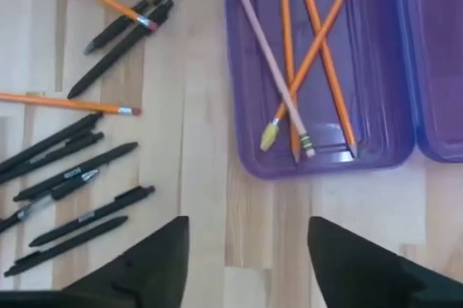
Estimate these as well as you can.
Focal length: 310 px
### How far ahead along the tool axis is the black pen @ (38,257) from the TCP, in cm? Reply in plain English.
Depth-wise, along the approach, the black pen @ (38,257) lies in front of the fingers by 16.9 centimetres.

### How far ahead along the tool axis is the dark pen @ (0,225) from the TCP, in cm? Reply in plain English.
Depth-wise, along the approach, the dark pen @ (0,225) lies in front of the fingers by 18.7 centimetres.

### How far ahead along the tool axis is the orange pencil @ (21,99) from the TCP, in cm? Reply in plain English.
Depth-wise, along the approach, the orange pencil @ (21,99) lies in front of the fingers by 24.1 centimetres.

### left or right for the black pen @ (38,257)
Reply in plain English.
In this image, the black pen @ (38,257) sits on the gripper's left.

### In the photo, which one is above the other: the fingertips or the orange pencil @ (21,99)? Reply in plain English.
In the photo, the orange pencil @ (21,99) is above the fingertips.

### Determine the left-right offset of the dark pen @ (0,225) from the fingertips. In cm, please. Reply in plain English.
To line the gripper up with the dark pen @ (0,225), it needs to move 23.9 centimetres to the left.

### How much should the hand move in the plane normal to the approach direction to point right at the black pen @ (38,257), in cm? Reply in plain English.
The in-plane displacement from the gripper axis to the black pen @ (38,257) amounts to 19.5 centimetres to the left and 13.4 centimetres down.

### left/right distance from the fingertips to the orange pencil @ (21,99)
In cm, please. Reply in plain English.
The sideways correction needed to align the end effector with the orange pencil @ (21,99) is 22.3 centimetres to the left.

